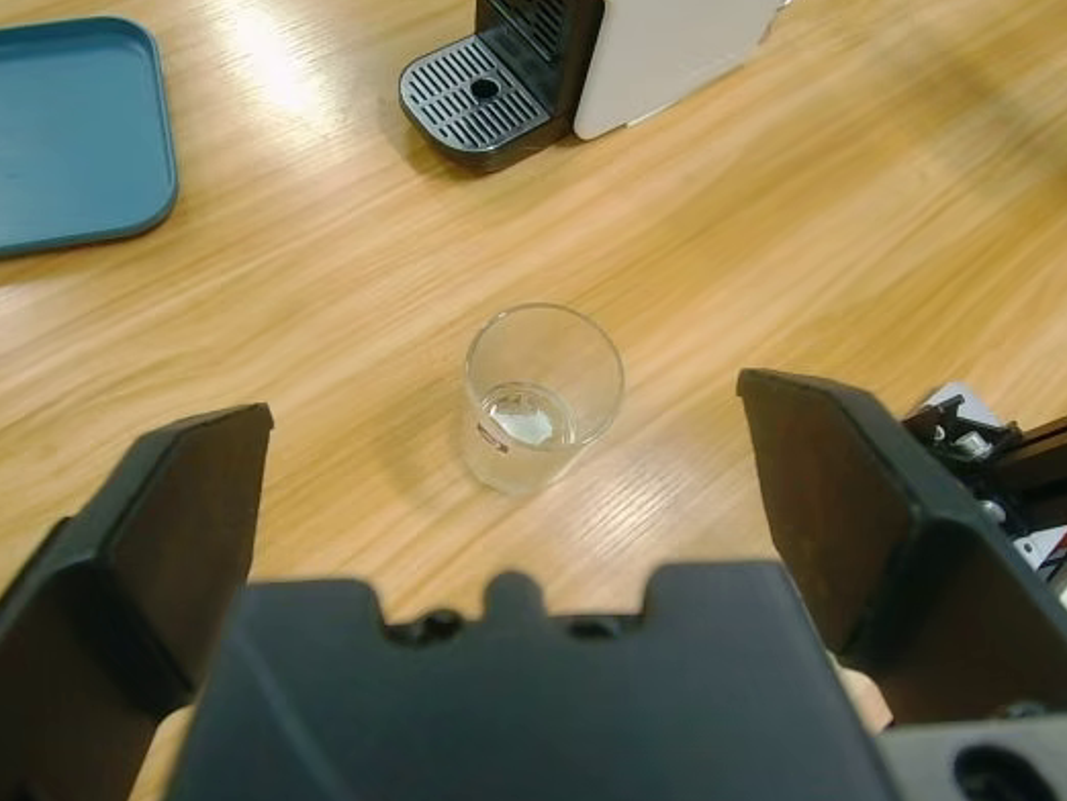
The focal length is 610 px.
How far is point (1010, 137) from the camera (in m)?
0.478
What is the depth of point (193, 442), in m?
0.094
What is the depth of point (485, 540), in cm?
32.4
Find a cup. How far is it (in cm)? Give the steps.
Location: (544, 368)
Edge pixels: (543, 305), (543, 485)
Size in the image = 485 − 305 = 180 px
True size ≈ 9.1 cm
Depth = focal length × true size / size in the image = 610 × 9.1 / 180 = 30.8 cm
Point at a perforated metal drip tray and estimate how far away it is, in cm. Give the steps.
Location: (462, 95)
Edge pixels: (423, 56), (515, 152)
Size in the image = √((515 − 423)² + (152 − 56)²) = 133 px
True size ≈ 8.9 cm
Depth = focal length × true size / size in the image = 610 × 8.9 / 133 = 40.8 cm
